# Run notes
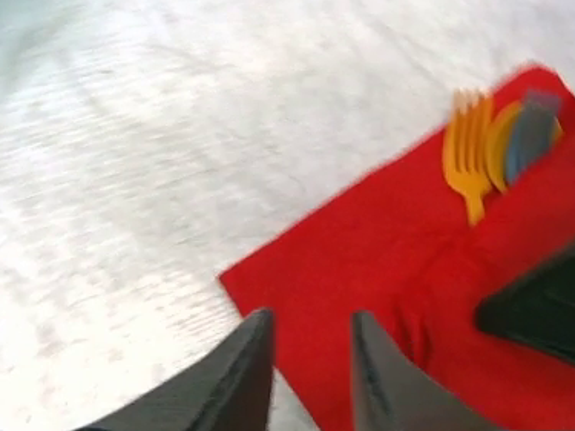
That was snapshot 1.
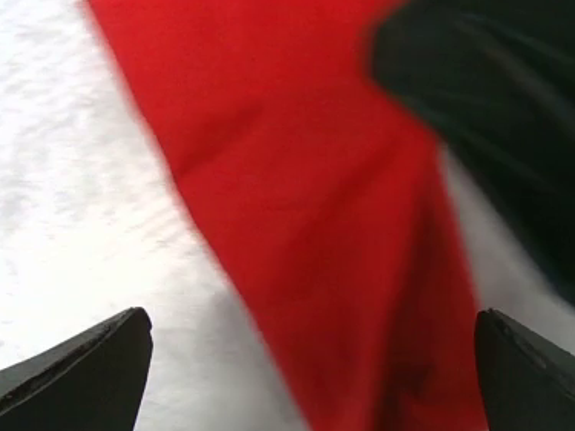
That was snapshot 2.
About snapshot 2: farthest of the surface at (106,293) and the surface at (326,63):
surface at (106,293)
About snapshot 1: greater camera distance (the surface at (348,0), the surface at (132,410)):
surface at (348,0)
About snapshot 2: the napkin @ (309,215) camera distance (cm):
17
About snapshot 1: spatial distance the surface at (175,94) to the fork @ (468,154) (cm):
14
